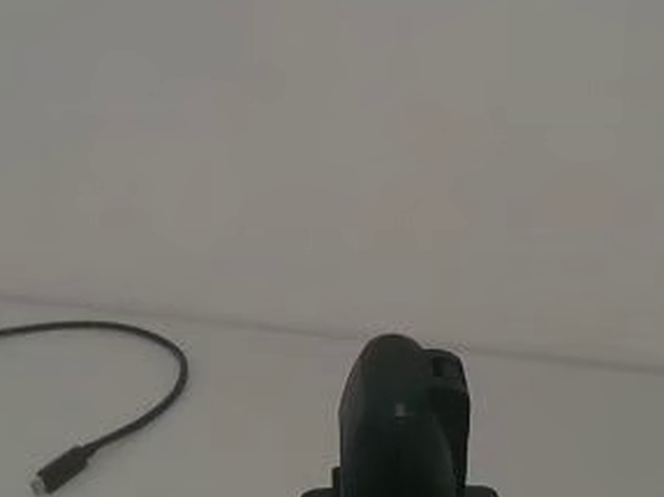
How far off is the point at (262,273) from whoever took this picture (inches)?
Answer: Roughly 26.5 inches from the viewpoint.
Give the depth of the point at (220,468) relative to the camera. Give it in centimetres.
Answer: 49.7 centimetres from the camera.
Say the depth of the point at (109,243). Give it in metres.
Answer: Maybe 0.690 metres.
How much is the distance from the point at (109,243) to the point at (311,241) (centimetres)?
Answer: Just about 15.5 centimetres.
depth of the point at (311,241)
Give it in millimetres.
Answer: About 656 millimetres.
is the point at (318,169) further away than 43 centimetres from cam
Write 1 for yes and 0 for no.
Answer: 1
